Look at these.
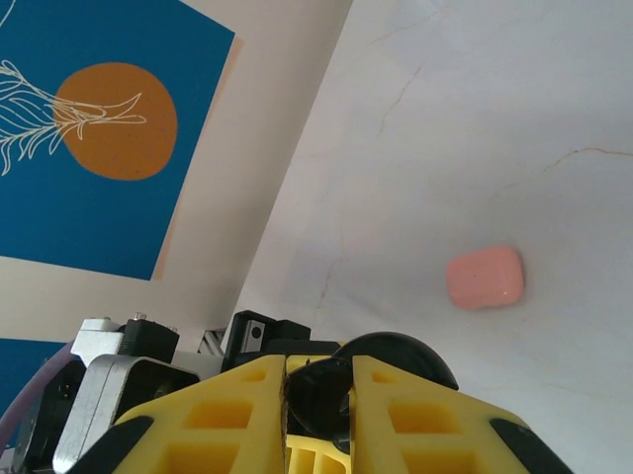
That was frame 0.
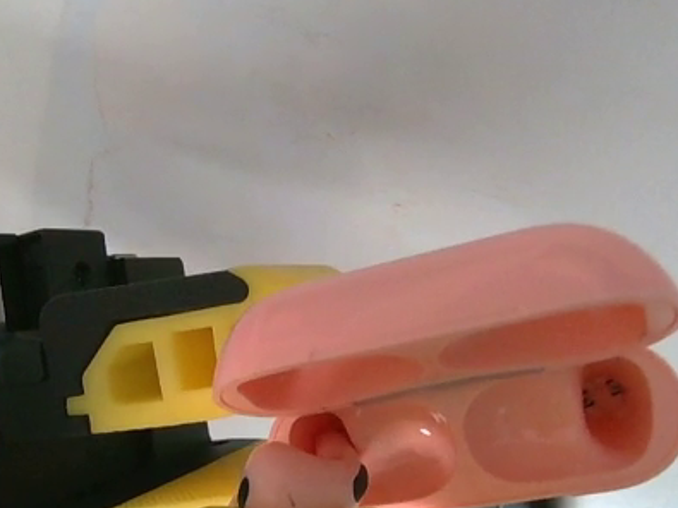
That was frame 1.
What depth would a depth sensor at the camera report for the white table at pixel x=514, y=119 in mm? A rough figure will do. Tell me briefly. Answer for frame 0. About 325 mm from the camera.
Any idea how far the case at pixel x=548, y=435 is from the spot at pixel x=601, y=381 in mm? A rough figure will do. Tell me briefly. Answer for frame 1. It's about 10 mm.
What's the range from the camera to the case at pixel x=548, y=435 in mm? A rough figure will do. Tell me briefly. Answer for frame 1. The case at pixel x=548, y=435 sits about 91 mm away.
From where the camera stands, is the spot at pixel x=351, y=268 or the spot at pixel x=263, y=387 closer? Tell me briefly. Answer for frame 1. The spot at pixel x=263, y=387 is the nearer one.
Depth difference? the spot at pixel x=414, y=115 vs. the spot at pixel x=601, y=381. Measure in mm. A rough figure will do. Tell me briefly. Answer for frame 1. Estimated 211 mm.
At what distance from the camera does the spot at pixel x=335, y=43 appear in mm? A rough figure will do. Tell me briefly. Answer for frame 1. Estimated at 328 mm.
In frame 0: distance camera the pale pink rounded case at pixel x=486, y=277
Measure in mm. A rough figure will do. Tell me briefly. The depth is 291 mm.
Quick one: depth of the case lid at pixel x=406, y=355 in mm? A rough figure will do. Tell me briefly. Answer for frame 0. That's 119 mm.
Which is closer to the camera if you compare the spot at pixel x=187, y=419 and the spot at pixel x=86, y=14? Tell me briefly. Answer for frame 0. Pretty sure it's the spot at pixel x=187, y=419.
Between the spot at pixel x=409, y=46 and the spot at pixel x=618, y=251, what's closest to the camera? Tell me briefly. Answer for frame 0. It's the spot at pixel x=618, y=251.
